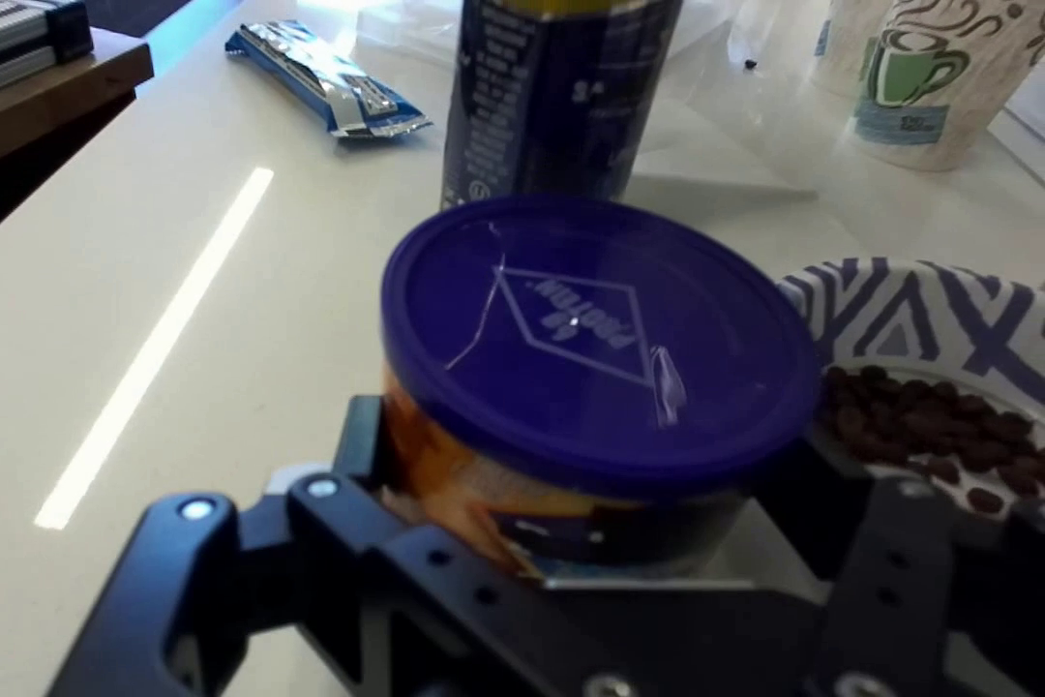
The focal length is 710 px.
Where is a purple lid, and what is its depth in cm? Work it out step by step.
Location: (600, 347)
Edge pixels: (383, 298), (815, 398)
Apparent size = sqrt((815 - 383)^2 + (398 - 298)^2) = 443 px
Real size: about 7.8 cm
Depth = focal length * real size / apparent size = 710 * 7.8 / 443 = 12.5 cm
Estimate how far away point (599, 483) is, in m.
0.110
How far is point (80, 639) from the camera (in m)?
0.084
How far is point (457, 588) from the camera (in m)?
0.086
